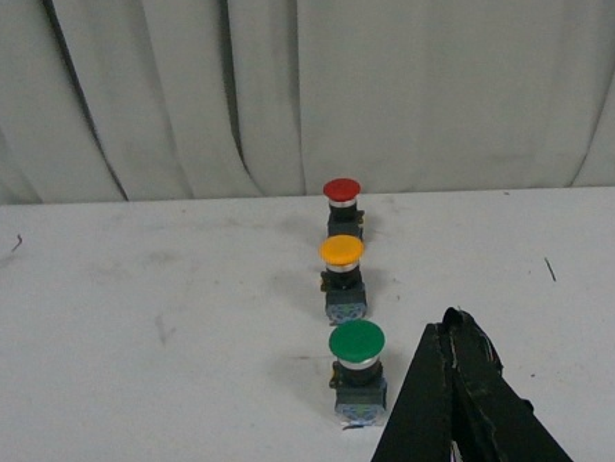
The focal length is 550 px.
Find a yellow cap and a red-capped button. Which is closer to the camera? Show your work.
Yellow cap: pixel (340, 249), depth ≈ 46.1 cm
Red-capped button: pixel (343, 190), depth ≈ 55.0 cm
Compare the depths: 46.1 < 55.0
Closer to the camera: yellow cap
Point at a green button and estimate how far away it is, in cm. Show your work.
Location: (358, 339)
Opposite edges: (329, 341), (383, 341)
Size in pixels = 383 - 329 = 54 px
Real size ≈ 3.6 cm
Depth = focal length · real size / size in pixels = 550 · 3.6 / 54 = 36.7 cm
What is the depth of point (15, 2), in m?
0.530
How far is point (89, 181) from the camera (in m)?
0.667
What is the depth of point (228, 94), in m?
0.595
